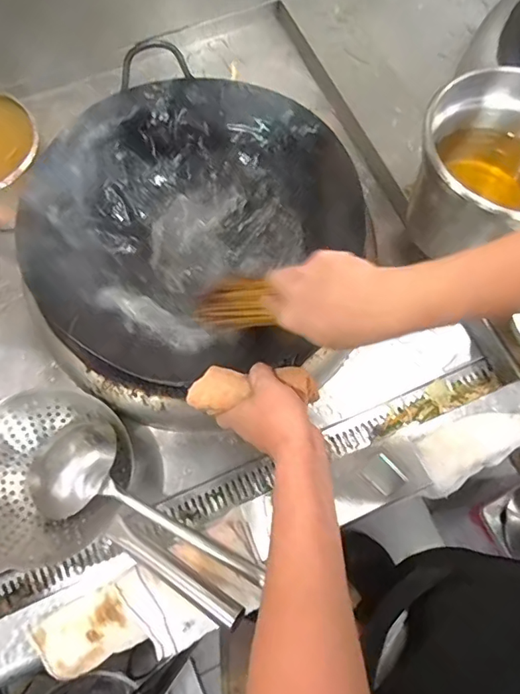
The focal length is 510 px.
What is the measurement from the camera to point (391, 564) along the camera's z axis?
1357 mm

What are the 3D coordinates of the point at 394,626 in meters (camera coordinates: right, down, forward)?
(0.136, 0.284, 0.513)

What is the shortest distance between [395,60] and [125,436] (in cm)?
84.8

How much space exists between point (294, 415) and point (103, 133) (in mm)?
498

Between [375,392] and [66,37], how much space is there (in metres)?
1.23

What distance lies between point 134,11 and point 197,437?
3.543 ft

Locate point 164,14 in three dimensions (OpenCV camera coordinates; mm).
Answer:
(-226, -787, 1198)

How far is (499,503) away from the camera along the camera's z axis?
3.694 feet

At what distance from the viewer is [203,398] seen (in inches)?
21.01

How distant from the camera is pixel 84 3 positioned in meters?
1.25

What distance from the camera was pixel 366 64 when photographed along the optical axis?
952mm

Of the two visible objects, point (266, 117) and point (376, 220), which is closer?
point (266, 117)

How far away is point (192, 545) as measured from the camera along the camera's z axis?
2.096ft

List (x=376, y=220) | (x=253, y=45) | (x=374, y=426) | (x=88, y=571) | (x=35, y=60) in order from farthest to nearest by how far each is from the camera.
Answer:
(x=35, y=60), (x=253, y=45), (x=376, y=220), (x=374, y=426), (x=88, y=571)

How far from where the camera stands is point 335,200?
684 mm

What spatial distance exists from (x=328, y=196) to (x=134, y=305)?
0.30 meters

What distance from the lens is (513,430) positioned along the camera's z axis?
0.73 meters

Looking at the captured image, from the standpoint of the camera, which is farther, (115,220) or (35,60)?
(35,60)

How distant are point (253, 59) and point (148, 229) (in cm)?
52.3

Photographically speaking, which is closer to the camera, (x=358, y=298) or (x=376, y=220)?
(x=358, y=298)

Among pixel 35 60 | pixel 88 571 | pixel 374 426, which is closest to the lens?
pixel 88 571

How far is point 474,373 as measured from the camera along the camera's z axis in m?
0.81

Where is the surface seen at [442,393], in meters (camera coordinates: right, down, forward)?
(0.287, 0.074, 0.797)
